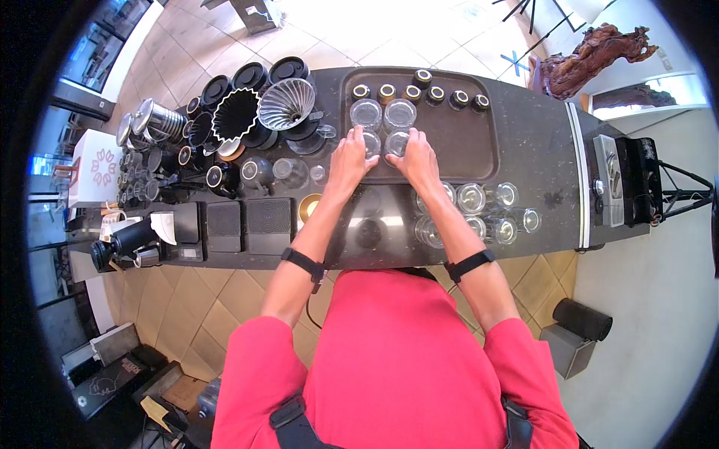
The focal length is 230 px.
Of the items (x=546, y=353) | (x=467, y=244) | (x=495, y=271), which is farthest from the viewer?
(x=467, y=244)

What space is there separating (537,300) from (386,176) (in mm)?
1900

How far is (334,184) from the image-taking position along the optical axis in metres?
0.415

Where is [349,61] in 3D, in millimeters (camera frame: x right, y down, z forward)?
(-224, -1259, 1414)

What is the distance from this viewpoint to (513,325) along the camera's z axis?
0.913 feet

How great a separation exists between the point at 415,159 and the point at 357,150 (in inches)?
4.46

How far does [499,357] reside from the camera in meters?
0.237

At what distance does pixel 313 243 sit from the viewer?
1.200 feet

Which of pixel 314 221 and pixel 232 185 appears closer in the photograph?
pixel 314 221

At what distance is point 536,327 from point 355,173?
2132 mm

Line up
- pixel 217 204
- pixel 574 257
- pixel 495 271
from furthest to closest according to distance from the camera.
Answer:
pixel 574 257 > pixel 217 204 > pixel 495 271

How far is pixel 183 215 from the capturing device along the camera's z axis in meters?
0.556

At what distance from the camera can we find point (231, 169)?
574 mm

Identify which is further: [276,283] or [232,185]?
[232,185]

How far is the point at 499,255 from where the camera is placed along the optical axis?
658 millimetres

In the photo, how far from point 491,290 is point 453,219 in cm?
13.5

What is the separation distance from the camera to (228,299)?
146.1 centimetres

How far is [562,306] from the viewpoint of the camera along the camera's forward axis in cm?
144.9

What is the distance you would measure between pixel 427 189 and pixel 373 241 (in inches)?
34.09

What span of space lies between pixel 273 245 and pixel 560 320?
2.246 m

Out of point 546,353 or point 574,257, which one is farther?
point 574,257

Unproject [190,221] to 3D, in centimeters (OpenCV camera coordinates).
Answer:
(-60.0, -1.8, 55.4)

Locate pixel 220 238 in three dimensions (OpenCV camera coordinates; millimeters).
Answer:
(-472, 35, 573)
